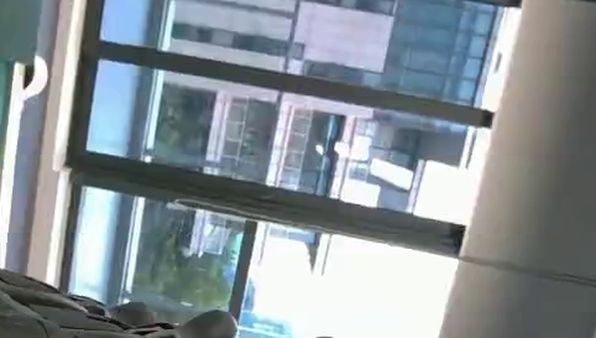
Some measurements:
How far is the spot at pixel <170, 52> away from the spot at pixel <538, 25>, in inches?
About 72.0 in.
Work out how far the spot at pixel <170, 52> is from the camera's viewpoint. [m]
Roughly 2.899 m from the viewpoint.
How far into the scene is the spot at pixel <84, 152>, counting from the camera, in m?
Its depth is about 2.896 m.
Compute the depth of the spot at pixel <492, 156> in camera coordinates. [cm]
Somewhere near 277.5 cm.
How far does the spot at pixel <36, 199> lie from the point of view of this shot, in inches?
It's about 107.6 in away.
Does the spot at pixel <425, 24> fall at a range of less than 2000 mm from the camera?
nope
